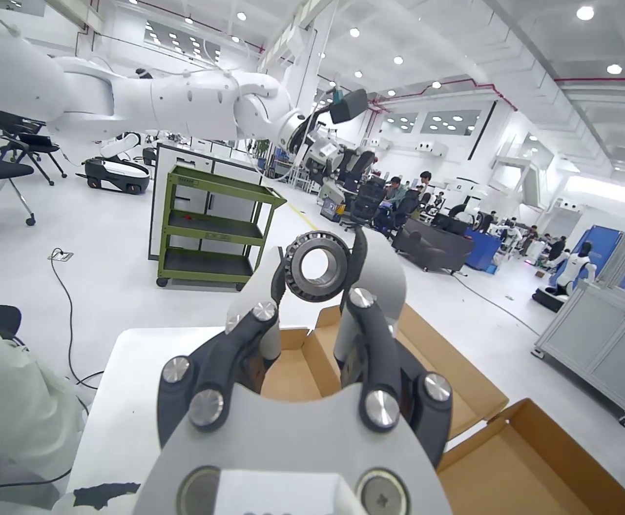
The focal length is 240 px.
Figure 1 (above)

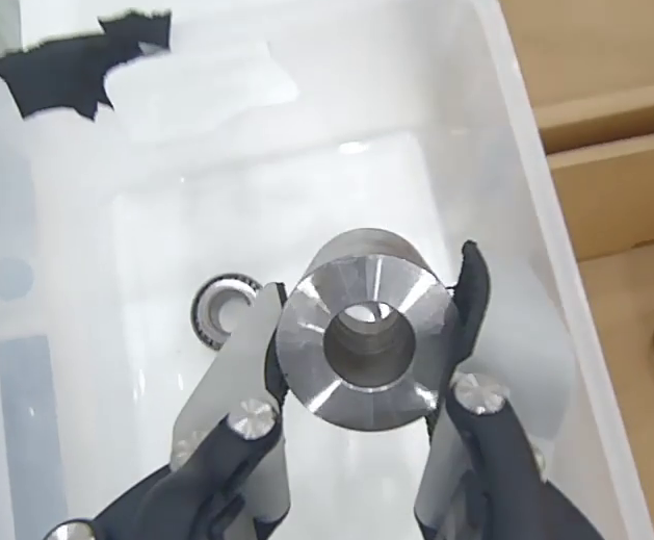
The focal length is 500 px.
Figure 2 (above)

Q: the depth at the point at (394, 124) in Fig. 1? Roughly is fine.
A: 618 centimetres
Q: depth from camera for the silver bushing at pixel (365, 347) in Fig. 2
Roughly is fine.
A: 11 centimetres
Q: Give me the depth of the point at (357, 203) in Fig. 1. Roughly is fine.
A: 381 centimetres
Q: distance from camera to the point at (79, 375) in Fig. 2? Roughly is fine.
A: 25 centimetres
